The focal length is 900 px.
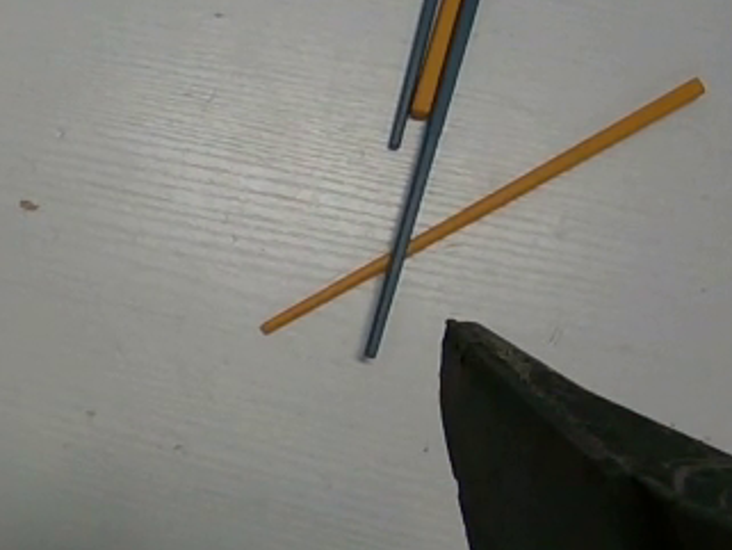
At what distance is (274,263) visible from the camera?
1.072 feet

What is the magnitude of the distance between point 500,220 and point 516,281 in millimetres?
23

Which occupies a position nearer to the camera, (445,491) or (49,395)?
(49,395)

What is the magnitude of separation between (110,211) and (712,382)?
228 mm

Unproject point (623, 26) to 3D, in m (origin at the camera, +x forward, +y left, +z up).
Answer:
(0.355, -0.097, 0.095)

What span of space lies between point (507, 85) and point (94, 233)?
0.16m

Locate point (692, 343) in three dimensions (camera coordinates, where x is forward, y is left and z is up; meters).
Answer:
(0.349, -0.117, -0.024)

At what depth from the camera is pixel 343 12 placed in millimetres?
338

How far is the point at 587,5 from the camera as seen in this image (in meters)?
0.35

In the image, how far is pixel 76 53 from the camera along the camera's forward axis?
32.1 centimetres

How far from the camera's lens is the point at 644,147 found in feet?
1.16

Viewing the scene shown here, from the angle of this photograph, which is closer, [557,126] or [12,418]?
[12,418]

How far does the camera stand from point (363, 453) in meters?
0.33

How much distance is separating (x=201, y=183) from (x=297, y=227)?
1.52 inches

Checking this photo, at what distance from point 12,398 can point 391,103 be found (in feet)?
0.58

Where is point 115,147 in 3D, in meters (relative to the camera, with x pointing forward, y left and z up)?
(0.321, 0.092, 0.047)

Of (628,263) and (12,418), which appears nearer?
(12,418)

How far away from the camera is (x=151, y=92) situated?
324 millimetres

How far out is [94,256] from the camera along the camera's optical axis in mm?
317

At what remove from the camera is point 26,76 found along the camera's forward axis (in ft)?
1.04

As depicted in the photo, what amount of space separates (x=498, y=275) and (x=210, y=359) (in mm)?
109
